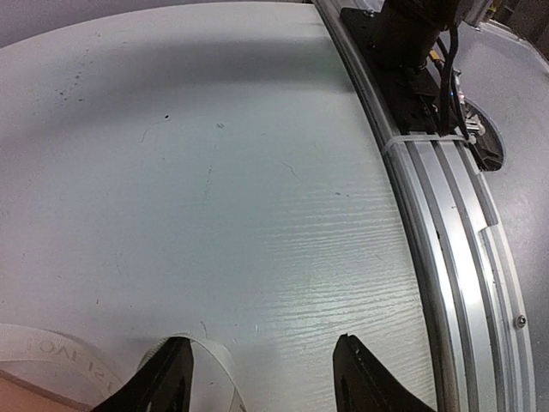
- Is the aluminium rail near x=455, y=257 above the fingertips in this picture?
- Yes.
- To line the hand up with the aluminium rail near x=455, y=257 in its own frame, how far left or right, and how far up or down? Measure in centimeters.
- Right by 13.9 centimetres, then down by 3.0 centimetres.
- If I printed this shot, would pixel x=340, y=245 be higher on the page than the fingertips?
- Yes.
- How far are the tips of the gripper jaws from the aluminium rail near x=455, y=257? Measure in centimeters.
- 16.6 centimetres.
